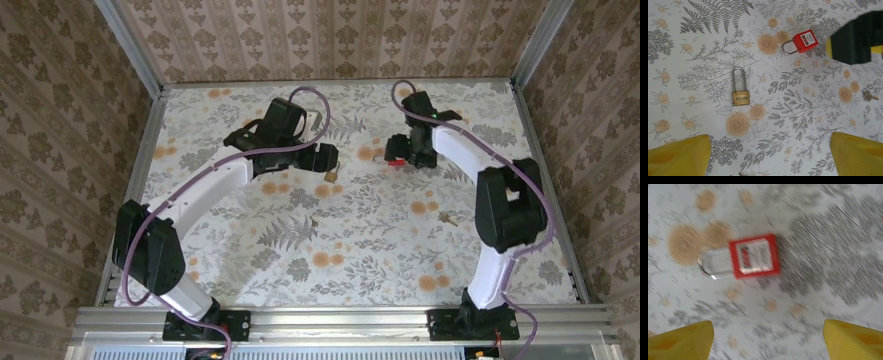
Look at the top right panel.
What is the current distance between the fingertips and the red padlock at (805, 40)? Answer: 10.6 inches
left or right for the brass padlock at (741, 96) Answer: Left
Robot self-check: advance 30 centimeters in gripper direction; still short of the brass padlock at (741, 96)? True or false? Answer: False
